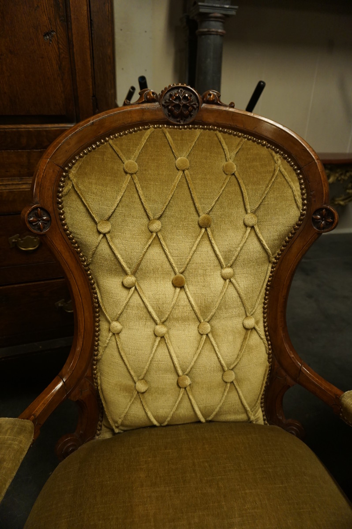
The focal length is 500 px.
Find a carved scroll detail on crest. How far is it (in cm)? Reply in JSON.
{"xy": [215, 98], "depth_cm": 82.0}
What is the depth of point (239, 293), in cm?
89.4
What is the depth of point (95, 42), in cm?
112.7
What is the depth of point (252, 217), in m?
0.859
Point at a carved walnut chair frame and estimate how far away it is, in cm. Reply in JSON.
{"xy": [83, 281], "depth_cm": 85.9}
